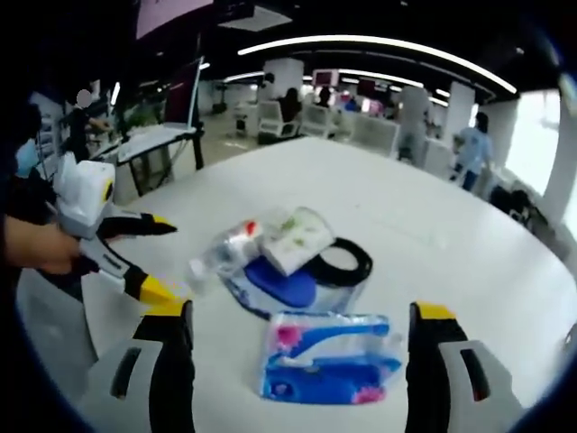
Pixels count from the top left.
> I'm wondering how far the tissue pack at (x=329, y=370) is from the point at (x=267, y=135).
121.8 inches.
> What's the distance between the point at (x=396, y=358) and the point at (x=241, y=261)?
8.8 inches.
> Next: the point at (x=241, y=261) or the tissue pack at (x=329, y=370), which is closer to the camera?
The tissue pack at (x=329, y=370).
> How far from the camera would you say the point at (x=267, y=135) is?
110.4 inches.
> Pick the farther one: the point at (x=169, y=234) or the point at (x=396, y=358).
The point at (x=169, y=234).
